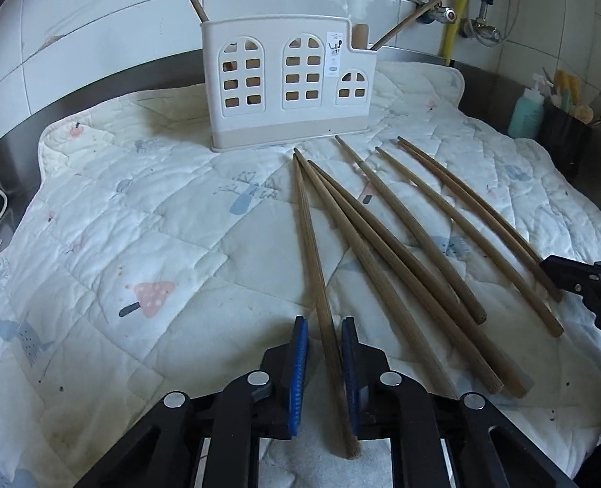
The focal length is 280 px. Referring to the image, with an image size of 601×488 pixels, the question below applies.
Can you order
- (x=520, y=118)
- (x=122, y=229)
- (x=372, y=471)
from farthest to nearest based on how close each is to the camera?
(x=520, y=118), (x=122, y=229), (x=372, y=471)

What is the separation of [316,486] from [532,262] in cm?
19.6

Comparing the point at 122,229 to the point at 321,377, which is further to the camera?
the point at 122,229

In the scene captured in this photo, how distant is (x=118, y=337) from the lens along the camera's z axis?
0.119m

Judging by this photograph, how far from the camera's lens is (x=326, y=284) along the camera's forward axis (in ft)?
0.479

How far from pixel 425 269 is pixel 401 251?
1.9 centimetres

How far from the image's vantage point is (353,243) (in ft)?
0.543

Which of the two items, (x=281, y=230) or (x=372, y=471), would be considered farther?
(x=281, y=230)

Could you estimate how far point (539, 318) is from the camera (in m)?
0.118

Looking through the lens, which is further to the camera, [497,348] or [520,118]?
[520,118]

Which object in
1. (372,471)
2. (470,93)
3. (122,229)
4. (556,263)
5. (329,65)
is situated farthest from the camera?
(470,93)

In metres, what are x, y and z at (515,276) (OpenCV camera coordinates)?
(0.141, 0.020, 0.140)

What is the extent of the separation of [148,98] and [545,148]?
2.288 feet

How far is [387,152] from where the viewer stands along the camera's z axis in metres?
0.271

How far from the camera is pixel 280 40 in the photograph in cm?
21.1

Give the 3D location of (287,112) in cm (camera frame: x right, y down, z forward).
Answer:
(-1.6, -13.9, 26.8)

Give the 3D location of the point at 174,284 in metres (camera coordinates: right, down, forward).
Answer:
(-0.073, 0.022, 0.146)

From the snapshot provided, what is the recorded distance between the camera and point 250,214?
7.52 inches

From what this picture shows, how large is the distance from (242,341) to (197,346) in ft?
0.075

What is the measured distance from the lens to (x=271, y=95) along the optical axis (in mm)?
250

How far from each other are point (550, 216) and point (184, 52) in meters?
0.515

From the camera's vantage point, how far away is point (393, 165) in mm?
247

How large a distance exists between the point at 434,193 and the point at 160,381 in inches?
8.97
